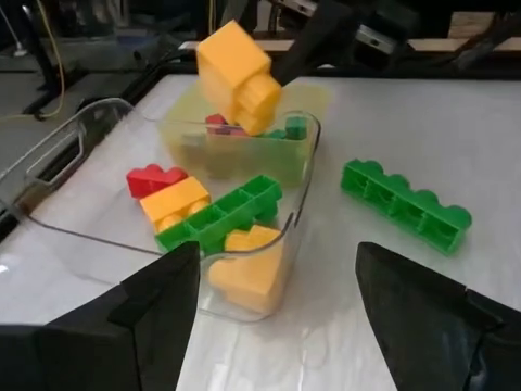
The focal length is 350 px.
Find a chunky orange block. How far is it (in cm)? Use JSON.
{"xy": [237, 74], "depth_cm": 24.4}
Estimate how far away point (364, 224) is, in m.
0.355
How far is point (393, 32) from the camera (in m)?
0.249
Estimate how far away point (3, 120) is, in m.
2.795
